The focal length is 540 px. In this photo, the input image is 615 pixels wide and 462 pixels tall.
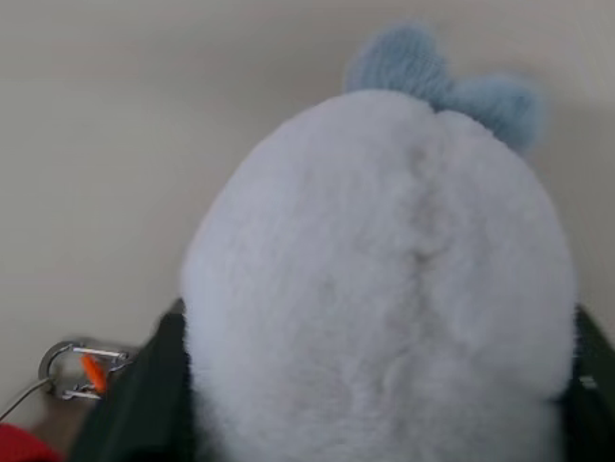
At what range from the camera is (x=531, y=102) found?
91 mm

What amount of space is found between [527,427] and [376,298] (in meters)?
0.026

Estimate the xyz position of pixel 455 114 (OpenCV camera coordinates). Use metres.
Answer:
(0.022, -0.017, 0.079)

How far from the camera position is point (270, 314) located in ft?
0.208

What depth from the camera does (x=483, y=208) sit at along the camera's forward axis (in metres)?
0.069

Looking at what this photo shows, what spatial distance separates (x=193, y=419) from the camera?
0.067 m

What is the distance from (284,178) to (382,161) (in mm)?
13

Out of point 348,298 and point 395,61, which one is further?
point 395,61

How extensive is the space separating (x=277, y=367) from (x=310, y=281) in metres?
0.011

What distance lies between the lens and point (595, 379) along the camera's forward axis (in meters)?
0.066

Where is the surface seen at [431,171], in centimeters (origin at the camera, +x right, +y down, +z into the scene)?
(1.6, -0.8, 7.0)

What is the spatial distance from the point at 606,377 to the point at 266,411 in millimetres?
43

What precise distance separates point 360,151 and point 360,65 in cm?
2.9

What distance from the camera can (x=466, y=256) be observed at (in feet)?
0.216

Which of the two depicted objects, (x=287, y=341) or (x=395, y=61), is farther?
(x=395, y=61)

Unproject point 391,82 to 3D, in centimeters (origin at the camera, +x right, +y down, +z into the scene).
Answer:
(1.4, -2.4, 8.8)

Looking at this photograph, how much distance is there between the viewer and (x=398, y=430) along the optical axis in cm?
6.1

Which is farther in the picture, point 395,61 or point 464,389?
point 395,61

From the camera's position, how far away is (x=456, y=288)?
65mm

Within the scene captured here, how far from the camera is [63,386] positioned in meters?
0.135
